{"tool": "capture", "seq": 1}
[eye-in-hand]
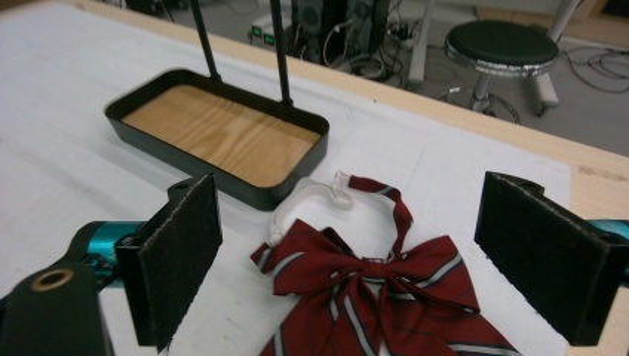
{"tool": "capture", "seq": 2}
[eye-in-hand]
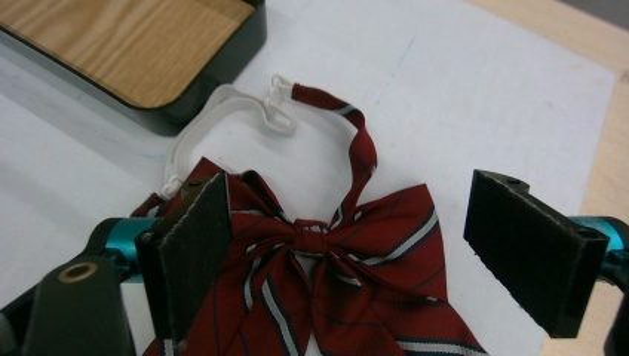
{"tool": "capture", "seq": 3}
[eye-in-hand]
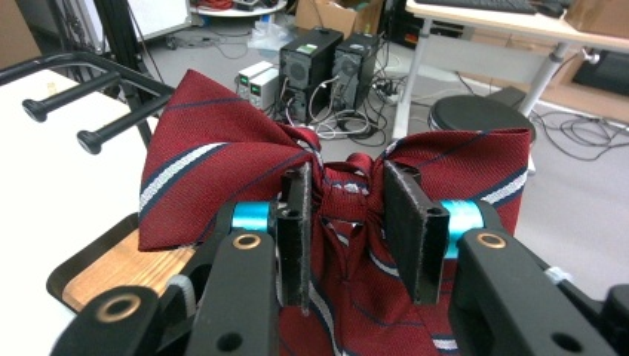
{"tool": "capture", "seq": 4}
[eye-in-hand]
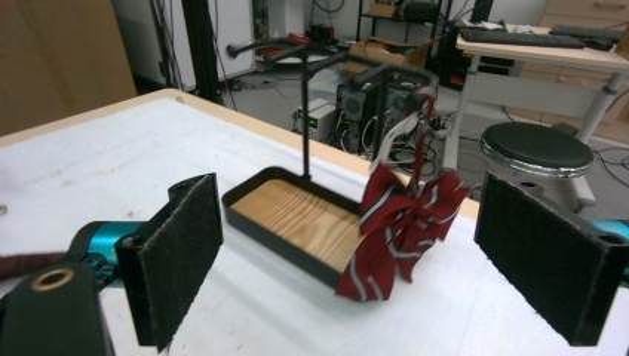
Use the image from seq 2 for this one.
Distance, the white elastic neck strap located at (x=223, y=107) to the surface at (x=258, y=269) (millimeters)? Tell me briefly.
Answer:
Roughly 87 mm in a straight line.
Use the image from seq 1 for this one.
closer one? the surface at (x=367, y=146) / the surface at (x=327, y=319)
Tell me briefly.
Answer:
The surface at (x=327, y=319), I think.
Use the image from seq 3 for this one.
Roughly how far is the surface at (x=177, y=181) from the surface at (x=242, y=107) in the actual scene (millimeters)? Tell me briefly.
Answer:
29 mm or so.
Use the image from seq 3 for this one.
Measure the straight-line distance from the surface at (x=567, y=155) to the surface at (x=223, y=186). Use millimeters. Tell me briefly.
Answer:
Estimated: 2018 mm.
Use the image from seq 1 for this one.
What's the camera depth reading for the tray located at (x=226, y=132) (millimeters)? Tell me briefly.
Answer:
306 mm from the camera.
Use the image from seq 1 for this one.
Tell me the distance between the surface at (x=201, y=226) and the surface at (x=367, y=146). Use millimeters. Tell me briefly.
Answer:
Straight line: 244 mm.
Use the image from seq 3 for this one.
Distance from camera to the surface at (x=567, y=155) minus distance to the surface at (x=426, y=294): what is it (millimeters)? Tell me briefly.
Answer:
Roughly 1551 mm.
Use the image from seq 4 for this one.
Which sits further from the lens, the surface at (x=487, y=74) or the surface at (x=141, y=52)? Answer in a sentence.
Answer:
That would be the surface at (x=141, y=52).
